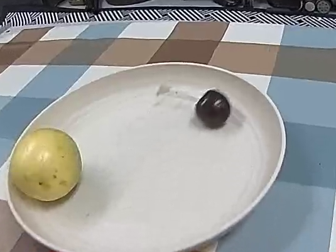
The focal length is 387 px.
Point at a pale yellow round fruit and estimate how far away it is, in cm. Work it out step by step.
Position in the image: (46, 164)
Edge pixels: (44, 127), (44, 202)
Apparent span = 202 - 127 = 75 px
Physical span ≈ 5.1 cm
Depth = focal length · physical span / apparent span = 387 · 5.1 / 75 = 26.3 cm
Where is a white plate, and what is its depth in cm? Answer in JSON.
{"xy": [150, 217], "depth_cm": 24.4}
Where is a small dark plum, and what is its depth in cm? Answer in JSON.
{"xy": [213, 108], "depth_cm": 28.8}
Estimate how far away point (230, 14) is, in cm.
154.6
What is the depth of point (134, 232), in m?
0.24
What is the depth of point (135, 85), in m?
0.34
